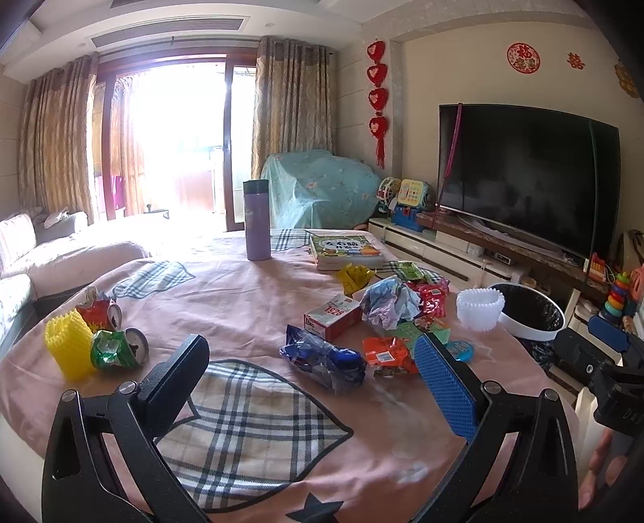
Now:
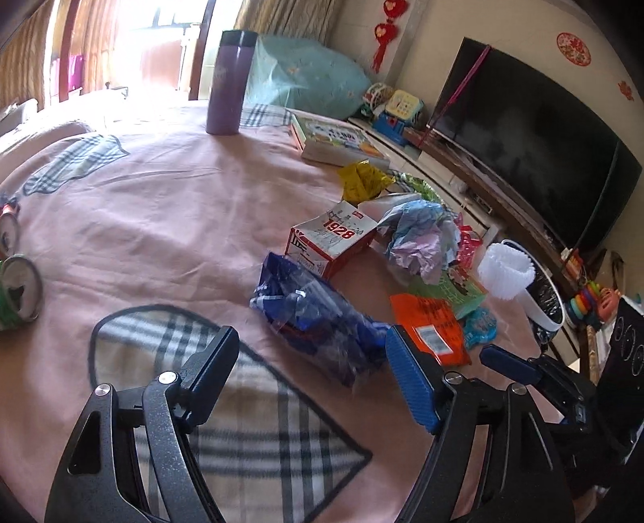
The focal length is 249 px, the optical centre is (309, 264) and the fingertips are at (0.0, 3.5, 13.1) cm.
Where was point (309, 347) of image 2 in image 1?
[309, 368]
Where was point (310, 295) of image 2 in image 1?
[306, 341]
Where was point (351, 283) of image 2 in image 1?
[346, 340]
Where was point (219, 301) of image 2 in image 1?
[264, 356]
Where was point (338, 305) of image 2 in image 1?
[320, 343]
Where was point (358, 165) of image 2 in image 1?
[347, 267]
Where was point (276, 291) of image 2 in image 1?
[291, 343]
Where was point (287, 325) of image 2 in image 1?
[297, 359]
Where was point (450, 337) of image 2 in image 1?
[398, 354]
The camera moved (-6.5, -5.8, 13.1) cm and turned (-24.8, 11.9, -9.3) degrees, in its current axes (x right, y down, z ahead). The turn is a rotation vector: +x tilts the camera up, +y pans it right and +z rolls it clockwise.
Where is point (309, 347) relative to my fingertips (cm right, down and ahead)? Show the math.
Same point in image 1: (309, 368)
Lens distortion: small
Without the rotation = (309, 368) rotated by (24.8, -11.9, 9.3) degrees = (250, 251)
Disparity in y = 251 − 347 = -96 px
Pixels from centre = 251 − 264 = -13 px
Depth = (focal length × move down − pixels from centre × move ahead) ÷ disparity = (249 × (-5.8) − (-13) × 13.1) ÷ (-96) = (-1444.2 − (-170.3)) ÷ (-96) = -1273.9 ÷ (-96) = 13.3 cm
Right of the camera ≈ 0.0 cm
Down from the camera ≈ 4.6 cm
From the fingertips = (right, down, depth) − fingertips = (0.0, 4.6, 13.3) − (0.0, 3.5, 13.1) = (0.0, 1.1, 0.2) cm
Between the fingers? maybe
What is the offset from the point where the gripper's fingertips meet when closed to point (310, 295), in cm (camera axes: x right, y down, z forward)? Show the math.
Same point in image 1: (306, 341)
Lens distortion: small
Without the rotation = (306, 341) rotated by (24.8, -11.9, 9.3) degrees = (250, 226)
Disparity in y = 226 − 295 = -69 px
Pixels from centre = 226 − 264 = -38 px
Depth = (focal length × move down − pixels from centre × move ahead) ÷ disparity = (249 × (-5.8) − (-38) × 13.1) ÷ (-69) = (-1444.2 − (-497.8)) ÷ (-69) = -946.4 ÷ (-69) = 13.7 cm
Right of the camera = (x − centre x) × depth ÷ focal length = (310 − 309) × 13.7 ÷ 249 = 0.1 cm
Down from the camera = (y − centre y) × depth ÷ focal length = (295 − 264) × 13.7 ÷ 249 = 1.7 cm
From the fingertips = (right, down, depth) − fingertips = (0.1, 1.7, 13.7) − (0.0, 3.5, 13.1) = (0.1, -1.8, 0.6) cm
Between the fingers? maybe
